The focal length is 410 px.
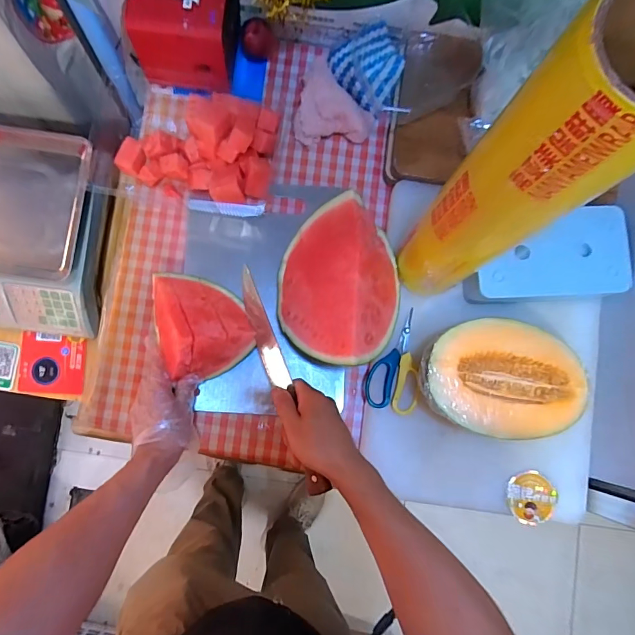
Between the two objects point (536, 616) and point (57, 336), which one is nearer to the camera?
point (57, 336)

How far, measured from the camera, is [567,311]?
625 mm

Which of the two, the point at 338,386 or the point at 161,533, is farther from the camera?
the point at 161,533

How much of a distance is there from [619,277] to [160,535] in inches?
53.75

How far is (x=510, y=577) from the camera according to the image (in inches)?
53.50

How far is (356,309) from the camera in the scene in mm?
481

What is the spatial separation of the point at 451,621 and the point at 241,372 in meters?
0.369

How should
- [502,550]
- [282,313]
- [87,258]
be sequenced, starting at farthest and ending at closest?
[502,550]
[87,258]
[282,313]

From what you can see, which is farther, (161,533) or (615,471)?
(161,533)

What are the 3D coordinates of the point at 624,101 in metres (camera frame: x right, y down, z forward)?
(0.157, -0.110, 0.242)

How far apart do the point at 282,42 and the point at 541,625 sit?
176.9 cm

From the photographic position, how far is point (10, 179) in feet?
2.079

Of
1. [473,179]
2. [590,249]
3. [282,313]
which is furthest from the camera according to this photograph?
[590,249]

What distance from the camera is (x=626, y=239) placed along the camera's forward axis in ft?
1.929

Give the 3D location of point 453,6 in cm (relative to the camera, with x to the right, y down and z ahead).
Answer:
(17.7, -41.4, 61.7)

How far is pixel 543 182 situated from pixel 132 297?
1.644 feet

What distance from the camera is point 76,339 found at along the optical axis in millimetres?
712

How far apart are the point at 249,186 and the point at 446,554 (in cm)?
51.5

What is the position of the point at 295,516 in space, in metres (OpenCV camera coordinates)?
(-0.073, 0.627, 1.216)

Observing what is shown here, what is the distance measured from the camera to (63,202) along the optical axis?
0.641m

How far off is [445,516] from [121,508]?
1279 mm

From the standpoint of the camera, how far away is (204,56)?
1.863 ft

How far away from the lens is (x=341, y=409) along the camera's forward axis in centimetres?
57.0
